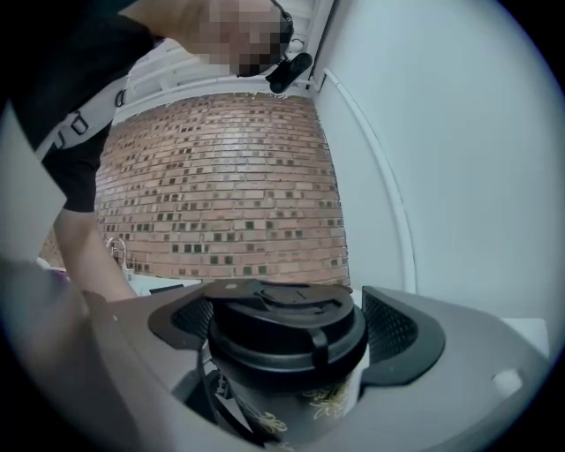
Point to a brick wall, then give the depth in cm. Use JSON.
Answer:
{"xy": [221, 194], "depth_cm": 71.2}

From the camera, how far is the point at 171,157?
71.1cm

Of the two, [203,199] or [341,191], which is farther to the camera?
[341,191]

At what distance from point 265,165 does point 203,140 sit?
507 mm

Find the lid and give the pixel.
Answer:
(285,304)

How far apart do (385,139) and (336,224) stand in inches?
20.49

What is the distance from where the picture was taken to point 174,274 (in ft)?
1.879

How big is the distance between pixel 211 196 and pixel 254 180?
26.8cm

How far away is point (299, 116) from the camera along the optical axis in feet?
3.173

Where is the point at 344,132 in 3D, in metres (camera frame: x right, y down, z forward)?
(0.370, -0.562, 0.706)

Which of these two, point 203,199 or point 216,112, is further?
point 216,112

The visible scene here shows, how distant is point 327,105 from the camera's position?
849mm

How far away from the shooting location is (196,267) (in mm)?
604

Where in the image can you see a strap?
[318,341]

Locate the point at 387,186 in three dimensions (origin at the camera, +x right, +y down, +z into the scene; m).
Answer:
(0.408, -0.143, 0.448)

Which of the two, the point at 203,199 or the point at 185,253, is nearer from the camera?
the point at 185,253

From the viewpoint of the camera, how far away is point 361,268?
2.076 feet

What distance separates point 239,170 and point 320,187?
1.698ft

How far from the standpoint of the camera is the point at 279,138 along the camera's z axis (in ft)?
2.858

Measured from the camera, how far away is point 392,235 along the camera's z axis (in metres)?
0.455
